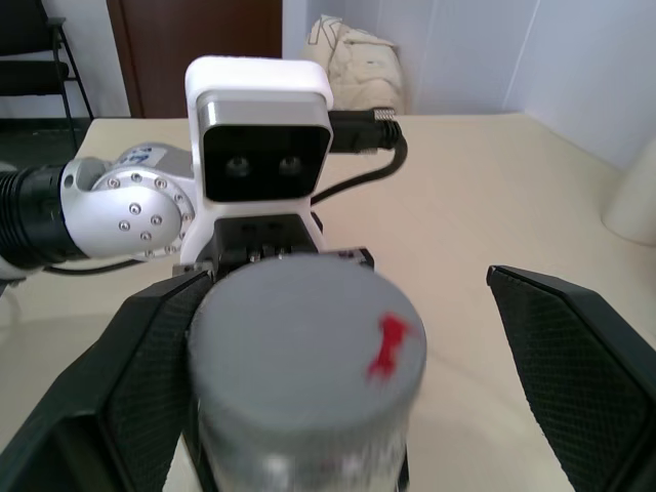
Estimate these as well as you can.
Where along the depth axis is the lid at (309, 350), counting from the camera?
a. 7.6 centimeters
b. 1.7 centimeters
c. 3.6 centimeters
a
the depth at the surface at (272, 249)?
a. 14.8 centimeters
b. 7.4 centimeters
a
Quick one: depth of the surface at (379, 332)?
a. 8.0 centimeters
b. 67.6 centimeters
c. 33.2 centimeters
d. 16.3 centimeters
a
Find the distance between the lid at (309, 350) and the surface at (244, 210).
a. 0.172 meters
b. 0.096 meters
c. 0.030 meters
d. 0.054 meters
b
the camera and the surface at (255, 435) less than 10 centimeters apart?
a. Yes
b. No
a
